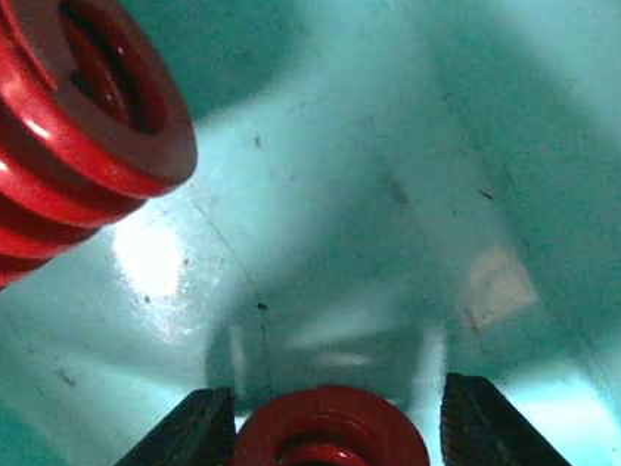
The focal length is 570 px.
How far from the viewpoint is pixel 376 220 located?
9.0 centimetres

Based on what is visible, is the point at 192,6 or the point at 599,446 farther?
the point at 599,446

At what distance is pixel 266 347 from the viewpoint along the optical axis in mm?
100

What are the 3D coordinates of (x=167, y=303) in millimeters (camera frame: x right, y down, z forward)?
(-23, 11, 95)

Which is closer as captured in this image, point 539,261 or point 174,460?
point 174,460

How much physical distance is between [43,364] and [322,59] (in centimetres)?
7.0

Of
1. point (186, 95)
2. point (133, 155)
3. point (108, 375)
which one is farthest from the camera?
point (108, 375)

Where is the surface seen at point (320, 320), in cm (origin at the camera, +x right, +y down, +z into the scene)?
(0.2, 1.5, 9.8)

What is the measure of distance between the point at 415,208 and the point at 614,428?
0.06 m

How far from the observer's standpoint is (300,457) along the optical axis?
92 millimetres

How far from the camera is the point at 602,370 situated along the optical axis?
0.10 metres

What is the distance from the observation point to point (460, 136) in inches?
3.30

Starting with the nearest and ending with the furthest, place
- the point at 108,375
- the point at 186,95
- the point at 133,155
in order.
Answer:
the point at 133,155 → the point at 186,95 → the point at 108,375

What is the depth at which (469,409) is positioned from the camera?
7.6cm

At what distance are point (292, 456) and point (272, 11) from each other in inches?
2.63

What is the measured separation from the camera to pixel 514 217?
0.09 m

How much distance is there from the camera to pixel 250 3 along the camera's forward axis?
0.247ft

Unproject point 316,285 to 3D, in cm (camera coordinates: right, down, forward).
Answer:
(0.1, 0.8, 9.5)

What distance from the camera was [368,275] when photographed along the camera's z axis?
0.308 feet

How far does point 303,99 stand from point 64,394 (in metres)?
0.07

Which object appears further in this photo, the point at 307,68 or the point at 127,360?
the point at 127,360

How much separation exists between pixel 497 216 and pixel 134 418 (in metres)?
0.07
